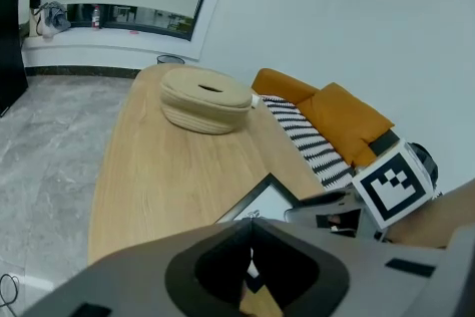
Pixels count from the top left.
> distance from camera to the round woven basket (centimeters)? Tell me briefly.
Roughly 29.9 centimeters.
> What does the round woven basket measure across (centimeters)? Tell me briefly.
roughly 19.9 centimeters
